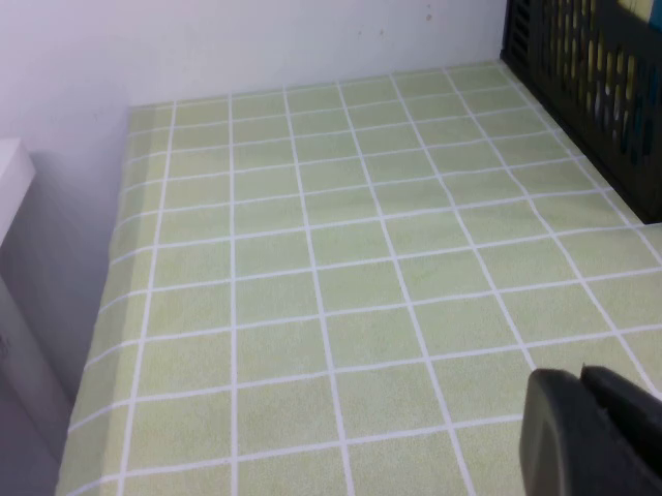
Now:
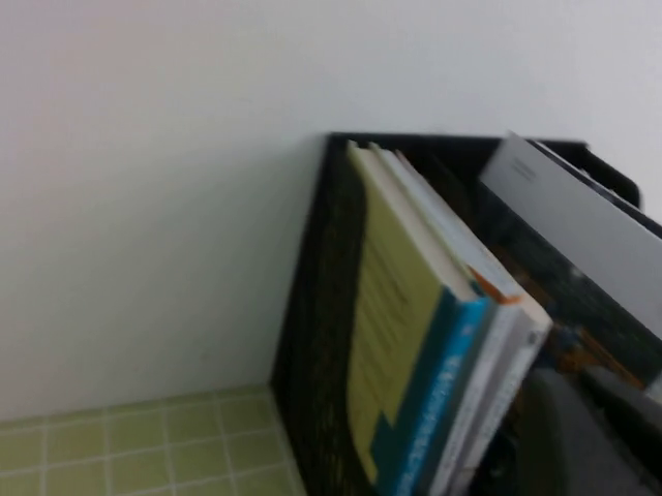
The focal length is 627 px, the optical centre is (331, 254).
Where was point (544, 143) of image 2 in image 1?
out of view
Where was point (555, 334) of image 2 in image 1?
out of view
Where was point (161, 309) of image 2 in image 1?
out of view
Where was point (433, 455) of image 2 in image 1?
out of view
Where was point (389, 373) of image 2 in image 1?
out of view
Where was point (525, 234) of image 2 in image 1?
out of view
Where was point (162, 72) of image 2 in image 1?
out of view
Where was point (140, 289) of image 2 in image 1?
out of view
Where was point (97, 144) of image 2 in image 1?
out of view
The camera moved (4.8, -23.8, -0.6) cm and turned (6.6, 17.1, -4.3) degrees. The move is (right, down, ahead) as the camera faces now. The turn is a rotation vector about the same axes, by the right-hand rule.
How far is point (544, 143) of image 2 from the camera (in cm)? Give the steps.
In image 1: out of view, so can't triangulate
Estimated depth ≈ 54.5 cm
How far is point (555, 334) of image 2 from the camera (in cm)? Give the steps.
In image 1: out of view, so can't triangulate
Estimated depth ≈ 44.5 cm
